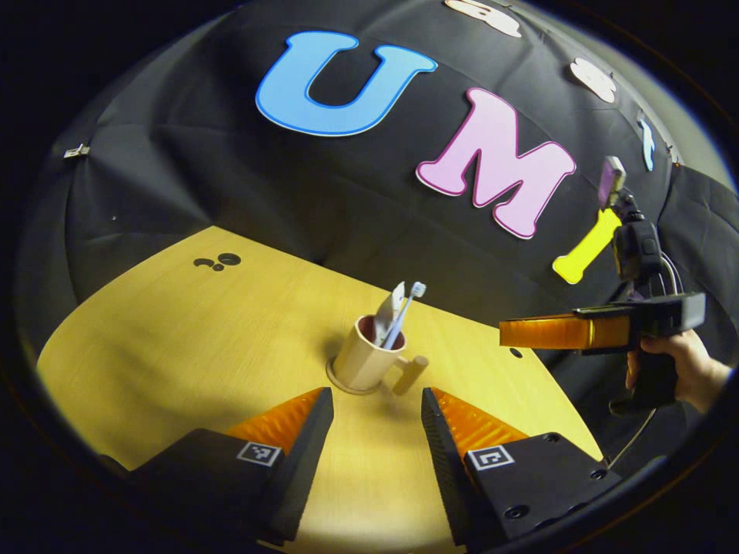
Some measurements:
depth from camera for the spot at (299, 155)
roughly 42.8cm

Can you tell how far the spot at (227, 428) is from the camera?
roughly 18.7cm

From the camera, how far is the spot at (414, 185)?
roughly 46.6cm

